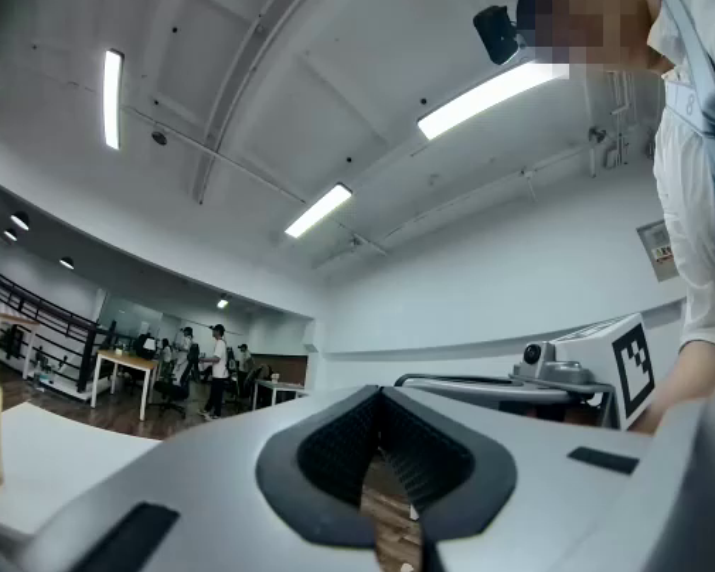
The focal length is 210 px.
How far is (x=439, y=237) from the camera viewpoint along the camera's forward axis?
289.9cm

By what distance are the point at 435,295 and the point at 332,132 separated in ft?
7.765

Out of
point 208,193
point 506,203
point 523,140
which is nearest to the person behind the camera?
point 523,140

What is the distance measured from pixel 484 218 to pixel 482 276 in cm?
81.0

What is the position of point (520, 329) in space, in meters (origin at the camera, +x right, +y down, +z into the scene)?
(1.664, 0.451, 1.819)

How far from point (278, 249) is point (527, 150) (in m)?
4.265

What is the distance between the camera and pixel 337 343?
12.698ft

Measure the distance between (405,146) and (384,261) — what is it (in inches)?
75.37

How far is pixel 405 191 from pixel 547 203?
1.771 meters

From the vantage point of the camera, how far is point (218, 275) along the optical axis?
10.801ft

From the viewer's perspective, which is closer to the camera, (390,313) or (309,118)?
(309,118)

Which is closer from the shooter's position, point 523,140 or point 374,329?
point 523,140

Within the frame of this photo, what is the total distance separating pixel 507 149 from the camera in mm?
1812

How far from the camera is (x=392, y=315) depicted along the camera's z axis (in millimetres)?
3128

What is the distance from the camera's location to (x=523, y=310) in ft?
6.053

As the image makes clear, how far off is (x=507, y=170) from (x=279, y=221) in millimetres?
3476

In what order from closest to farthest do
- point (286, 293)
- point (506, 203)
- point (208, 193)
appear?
point (506, 203) < point (208, 193) < point (286, 293)

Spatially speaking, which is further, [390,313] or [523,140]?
[390,313]

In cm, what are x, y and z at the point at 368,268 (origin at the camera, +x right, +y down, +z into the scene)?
(20.1, -32.2, 384.1)

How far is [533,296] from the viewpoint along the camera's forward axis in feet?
5.894

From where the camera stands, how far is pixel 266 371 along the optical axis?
16.006ft

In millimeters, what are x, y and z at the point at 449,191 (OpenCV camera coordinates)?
(1158, -1214, 2448)

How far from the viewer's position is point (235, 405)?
13.984 feet
